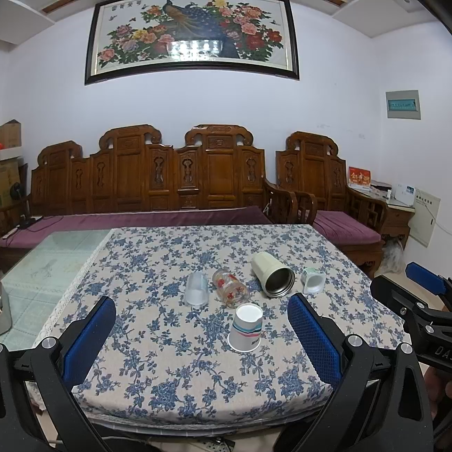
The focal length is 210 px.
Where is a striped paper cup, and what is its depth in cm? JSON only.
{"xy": [246, 329], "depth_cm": 36.1}
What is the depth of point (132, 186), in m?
1.570
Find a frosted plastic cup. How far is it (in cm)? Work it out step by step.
Location: (196, 289)
Edges: (185, 289), (208, 289)
Apparent size = 208 - 185 = 23 px
Real size ≈ 5.6 cm
Depth = focal length × real size / apparent size = 210 × 5.6 / 23 = 51.1 cm
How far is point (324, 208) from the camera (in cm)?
160.8
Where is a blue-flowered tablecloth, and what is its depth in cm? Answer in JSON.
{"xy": [168, 348], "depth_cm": 39.1}
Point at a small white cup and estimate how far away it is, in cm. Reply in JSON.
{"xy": [312, 280], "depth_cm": 53.0}
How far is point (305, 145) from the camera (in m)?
1.513
